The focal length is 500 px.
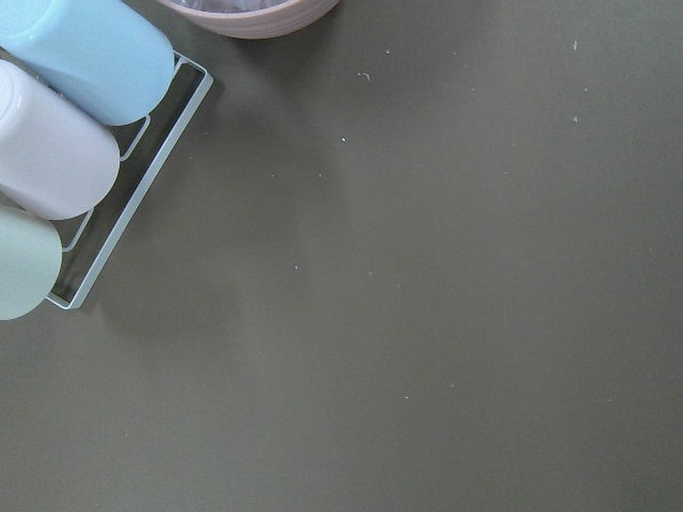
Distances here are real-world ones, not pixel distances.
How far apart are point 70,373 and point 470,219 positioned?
1.153 feet

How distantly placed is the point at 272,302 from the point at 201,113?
169 mm

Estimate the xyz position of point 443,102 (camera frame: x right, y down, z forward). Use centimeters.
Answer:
(8.1, -12.5, 39.7)

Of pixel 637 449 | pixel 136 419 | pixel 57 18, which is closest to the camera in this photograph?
pixel 57 18

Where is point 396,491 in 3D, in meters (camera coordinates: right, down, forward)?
(0.042, 0.180, 0.384)

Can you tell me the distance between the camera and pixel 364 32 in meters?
0.406

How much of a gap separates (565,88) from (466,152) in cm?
9.1

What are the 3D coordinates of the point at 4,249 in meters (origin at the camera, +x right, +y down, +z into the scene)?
(-0.201, -0.006, 0.295)

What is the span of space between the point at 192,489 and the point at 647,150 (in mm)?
445

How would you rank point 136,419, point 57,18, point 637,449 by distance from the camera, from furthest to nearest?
point 136,419, point 637,449, point 57,18

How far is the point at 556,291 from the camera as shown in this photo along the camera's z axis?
0.381 meters

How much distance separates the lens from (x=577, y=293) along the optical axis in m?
0.380

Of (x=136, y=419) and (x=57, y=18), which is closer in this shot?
(x=57, y=18)

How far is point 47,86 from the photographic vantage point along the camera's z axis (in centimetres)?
29.2

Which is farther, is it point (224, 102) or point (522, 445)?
point (224, 102)

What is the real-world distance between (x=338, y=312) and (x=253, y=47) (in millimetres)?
231

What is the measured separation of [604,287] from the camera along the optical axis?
1.240ft

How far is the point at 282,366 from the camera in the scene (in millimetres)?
398

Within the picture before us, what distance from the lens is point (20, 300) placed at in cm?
31.5

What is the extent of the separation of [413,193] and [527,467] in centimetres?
22.8

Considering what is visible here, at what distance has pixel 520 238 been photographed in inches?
15.19

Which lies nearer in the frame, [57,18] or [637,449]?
[57,18]

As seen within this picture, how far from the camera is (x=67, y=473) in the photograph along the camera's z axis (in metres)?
0.409
